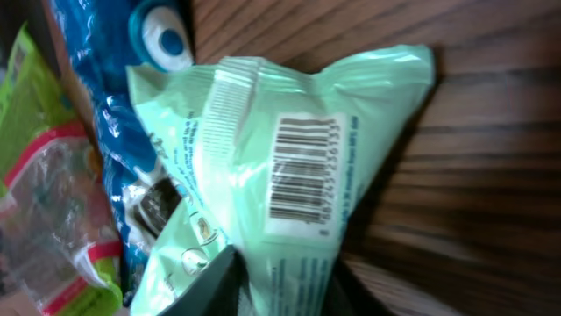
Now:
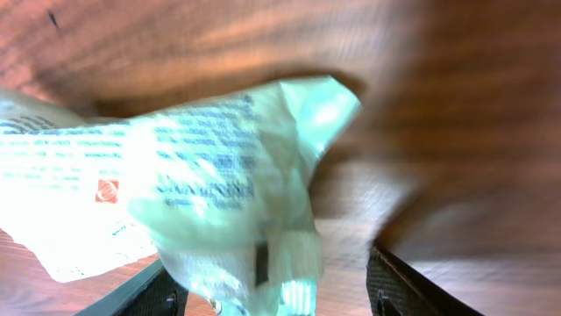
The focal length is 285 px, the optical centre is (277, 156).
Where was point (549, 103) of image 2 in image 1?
out of view
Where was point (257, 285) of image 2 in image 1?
moved
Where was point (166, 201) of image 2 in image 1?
moved
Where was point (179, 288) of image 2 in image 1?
on the gripper
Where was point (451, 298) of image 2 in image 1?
on the gripper
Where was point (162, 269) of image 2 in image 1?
on the gripper
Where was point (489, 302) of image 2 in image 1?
out of view
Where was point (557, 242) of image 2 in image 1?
out of view
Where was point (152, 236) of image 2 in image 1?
moved
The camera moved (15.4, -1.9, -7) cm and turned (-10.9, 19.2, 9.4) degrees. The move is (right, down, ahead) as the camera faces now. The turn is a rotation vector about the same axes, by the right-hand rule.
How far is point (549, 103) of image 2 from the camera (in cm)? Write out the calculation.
Match in image 1: out of view, so can't triangulate
Depth by eye ≈ 6.0 cm
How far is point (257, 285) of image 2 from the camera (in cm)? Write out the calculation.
Match in image 1: it moved, so can't triangulate
Depth by eye ≈ 6.8 cm
